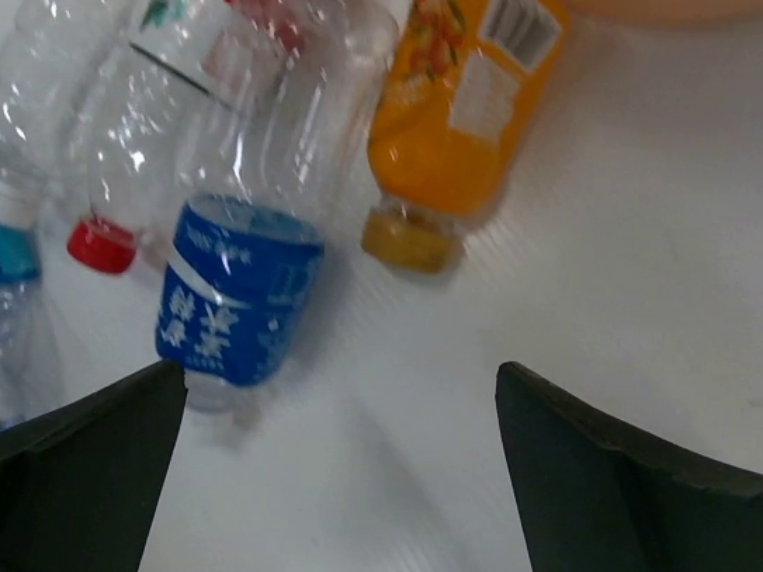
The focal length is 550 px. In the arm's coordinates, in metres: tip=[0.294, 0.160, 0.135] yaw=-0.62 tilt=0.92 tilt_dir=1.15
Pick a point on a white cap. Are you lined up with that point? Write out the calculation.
White cap: pixel (11, 207)
Where the gripper would land, going straight down: (412, 348)
Offset right in the picture ≈ -0.205 m
Offset up in the picture ≈ 0.071 m
Picture right, in the arm's axes = (cos(yaw), sin(yaw)) = (cos(-0.62), sin(-0.62)) = (0.814, -0.581)
Picture up, in the arm's axes = (-sin(yaw), cos(yaw)) = (0.581, 0.814)
Move = offset right · picture right + offset up · picture up = -0.205 · (0.814, -0.581) + 0.071 · (0.581, 0.814) = (-0.126, 0.177) m
Goal = tip + move = (0.294, 0.160) + (-0.126, 0.177) = (0.168, 0.337) m
Length of the move = √((-0.126)² + 0.177²) = 0.217 m
Lined up (within 0.02 m)? 0.217 ≥ 0.02, so no
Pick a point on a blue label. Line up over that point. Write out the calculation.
Blue label: pixel (245, 260)
Where the gripper would land, going straight down: (412, 348)
Offset right in the picture ≈ -0.056 m
Offset up in the picture ≈ 0.037 m
Picture right, in the arm's axes = (cos(yaw), sin(yaw)) = (cos(-0.62), sin(-0.62)) = (0.814, -0.581)
Picture up, in the arm's axes = (-sin(yaw), cos(yaw)) = (0.581, 0.814)
Move = offset right · picture right + offset up · picture up = -0.056 · (0.814, -0.581) + 0.037 · (0.581, 0.814) = (-0.024, 0.063) m
Goal = tip + move = (0.294, 0.160) + (-0.024, 0.063) = (0.270, 0.223) m
Length of the move = √((-0.024)² + 0.063²) = 0.067 m
Lined up before the move (within 0.02 m)? 0.067 ≥ 0.02, so no
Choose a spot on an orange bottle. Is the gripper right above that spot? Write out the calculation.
Orange bottle: pixel (482, 40)
Where the gripper would land, going straight down: (412, 348)
Offset right in the picture ≈ 0.036 m
Offset up in the picture ≈ 0.114 m
Picture right, in the arm's axes = (cos(yaw), sin(yaw)) = (cos(-0.62), sin(-0.62)) = (0.814, -0.581)
Picture up, in the arm's axes = (-sin(yaw), cos(yaw)) = (0.581, 0.814)
Move = offset right · picture right + offset up · picture up = 0.036 · (0.814, -0.581) + 0.114 · (0.581, 0.814) = (0.096, 0.072) m
Goal = tip + move = (0.294, 0.160) + (0.096, 0.072) = (0.390, 0.232) m
Length of the move = √(0.096² + 0.072²) = 0.120 m
Lined up (within 0.02 m)? 0.120 ≥ 0.02, so no
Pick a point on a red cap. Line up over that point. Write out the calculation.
Red cap: pixel (104, 246)
Where the gripper would land, going straight down: (412, 348)
Offset right in the picture ≈ -0.143 m
Offset up in the picture ≈ 0.048 m
Picture right, in the arm's axes = (cos(yaw), sin(yaw)) = (cos(-0.62), sin(-0.62)) = (0.814, -0.581)
Picture up, in the arm's axes = (-sin(yaw), cos(yaw)) = (0.581, 0.814)
Move = offset right · picture right + offset up · picture up = -0.143 · (0.814, -0.581) + 0.048 · (0.581, 0.814) = (-0.089, 0.122) m
Goal = tip + move = (0.294, 0.160) + (-0.089, 0.122) = (0.205, 0.282) m
Length of the move = √((-0.089)² + 0.122²) = 0.151 m
Lined up before the move (within 0.02 m)? 0.151 ≥ 0.02, so no
